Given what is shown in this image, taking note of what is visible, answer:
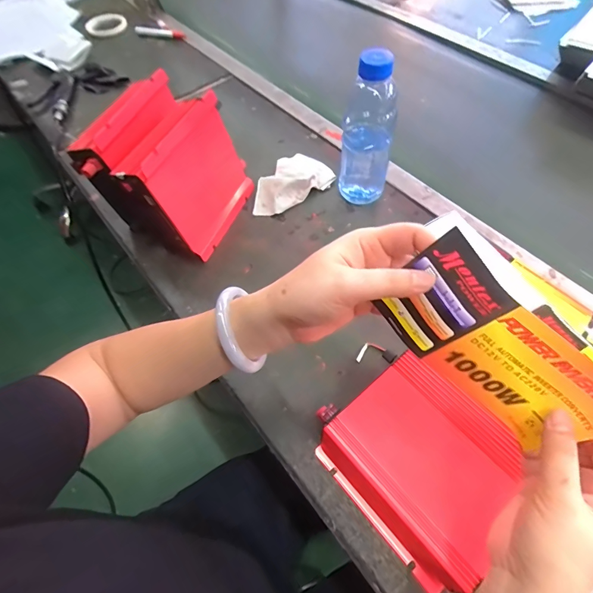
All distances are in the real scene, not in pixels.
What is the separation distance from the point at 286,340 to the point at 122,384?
0.164 m

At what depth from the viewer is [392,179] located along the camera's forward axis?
0.618m

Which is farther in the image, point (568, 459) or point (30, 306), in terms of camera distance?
point (30, 306)

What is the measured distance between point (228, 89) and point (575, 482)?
0.815 meters

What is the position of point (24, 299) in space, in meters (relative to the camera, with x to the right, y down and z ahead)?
(-0.963, 0.012, 1.334)

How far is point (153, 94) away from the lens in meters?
0.523

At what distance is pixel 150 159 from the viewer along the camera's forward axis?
43.2 centimetres

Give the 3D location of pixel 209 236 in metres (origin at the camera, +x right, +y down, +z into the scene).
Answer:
(-0.130, -0.089, 0.563)

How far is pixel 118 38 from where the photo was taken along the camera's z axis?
0.810 m

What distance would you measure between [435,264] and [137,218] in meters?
0.432

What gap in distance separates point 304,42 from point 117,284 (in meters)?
1.042

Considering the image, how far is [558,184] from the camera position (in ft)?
2.704

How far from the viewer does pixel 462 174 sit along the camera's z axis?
86.6cm

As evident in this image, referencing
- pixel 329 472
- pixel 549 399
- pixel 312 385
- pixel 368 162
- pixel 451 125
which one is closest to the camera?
pixel 549 399

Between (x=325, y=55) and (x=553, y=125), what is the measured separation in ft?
2.648

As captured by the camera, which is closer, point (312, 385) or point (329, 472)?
point (329, 472)

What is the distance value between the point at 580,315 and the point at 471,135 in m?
0.514

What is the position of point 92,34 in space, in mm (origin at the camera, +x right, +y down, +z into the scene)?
(-437, -561, 808)

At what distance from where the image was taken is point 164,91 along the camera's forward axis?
532 mm

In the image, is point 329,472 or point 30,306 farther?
point 30,306

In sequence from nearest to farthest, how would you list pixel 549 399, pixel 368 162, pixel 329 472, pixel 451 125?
pixel 549 399 < pixel 329 472 < pixel 368 162 < pixel 451 125

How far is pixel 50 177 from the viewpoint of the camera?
4.342 ft

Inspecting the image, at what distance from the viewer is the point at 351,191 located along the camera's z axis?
0.606m
